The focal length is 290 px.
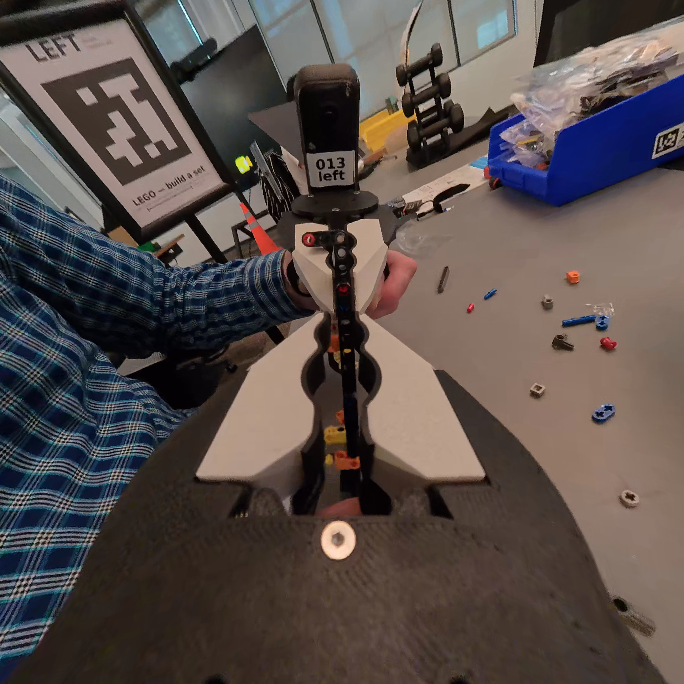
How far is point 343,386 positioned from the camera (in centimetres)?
14.5

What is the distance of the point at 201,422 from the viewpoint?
7.6cm

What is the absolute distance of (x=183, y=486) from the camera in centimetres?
6.1

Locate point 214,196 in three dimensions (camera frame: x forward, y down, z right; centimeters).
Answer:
(62.9, -31.9, -28.0)

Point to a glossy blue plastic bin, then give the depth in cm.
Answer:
(607, 155), 37.6 cm

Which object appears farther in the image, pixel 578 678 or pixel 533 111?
pixel 533 111

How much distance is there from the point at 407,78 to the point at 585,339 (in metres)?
1.120

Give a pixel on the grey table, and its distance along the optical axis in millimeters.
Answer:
(518,229), 426 millimeters

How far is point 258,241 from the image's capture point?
3535 mm

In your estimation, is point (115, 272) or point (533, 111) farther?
point (533, 111)

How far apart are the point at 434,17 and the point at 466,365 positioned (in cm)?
537.3

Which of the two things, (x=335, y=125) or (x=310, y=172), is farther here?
(x=310, y=172)

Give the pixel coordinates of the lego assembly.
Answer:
[346, 370]

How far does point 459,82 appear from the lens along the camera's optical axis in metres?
3.904

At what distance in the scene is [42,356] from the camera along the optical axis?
19.8cm

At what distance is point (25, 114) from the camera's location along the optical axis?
437 mm

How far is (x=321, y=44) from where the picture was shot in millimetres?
3741

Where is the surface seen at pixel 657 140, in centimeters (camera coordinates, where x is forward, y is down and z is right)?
(36.7, -25.8, 40.4)

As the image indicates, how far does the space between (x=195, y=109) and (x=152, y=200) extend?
3446 mm

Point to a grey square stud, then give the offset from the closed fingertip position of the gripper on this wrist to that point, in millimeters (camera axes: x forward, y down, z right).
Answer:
(537, 389), offset (79, 54, 158)

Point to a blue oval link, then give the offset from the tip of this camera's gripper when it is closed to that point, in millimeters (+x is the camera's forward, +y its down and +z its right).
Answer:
(603,412), offset (45, 63, 179)

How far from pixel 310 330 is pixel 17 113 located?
582.2 centimetres
